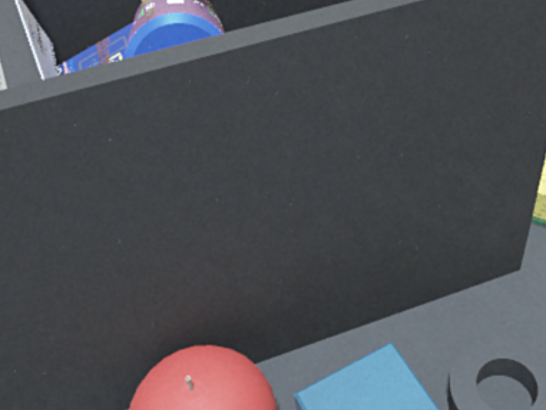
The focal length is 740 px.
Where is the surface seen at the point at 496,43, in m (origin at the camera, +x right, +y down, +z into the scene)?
(0.097, -0.070, 0.311)

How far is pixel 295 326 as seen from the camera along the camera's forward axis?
1.377 feet

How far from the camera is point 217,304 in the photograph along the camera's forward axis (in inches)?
15.04

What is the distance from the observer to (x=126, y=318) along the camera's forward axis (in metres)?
0.37

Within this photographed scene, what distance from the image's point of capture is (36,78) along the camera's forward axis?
1.252 feet

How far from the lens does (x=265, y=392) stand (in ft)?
1.21

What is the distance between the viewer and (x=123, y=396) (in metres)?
0.41

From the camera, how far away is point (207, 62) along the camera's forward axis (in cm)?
27.3

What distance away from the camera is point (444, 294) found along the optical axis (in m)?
0.45

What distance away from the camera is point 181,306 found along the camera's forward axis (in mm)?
373

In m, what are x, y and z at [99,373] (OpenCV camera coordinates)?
(-0.089, 0.086, 0.392)
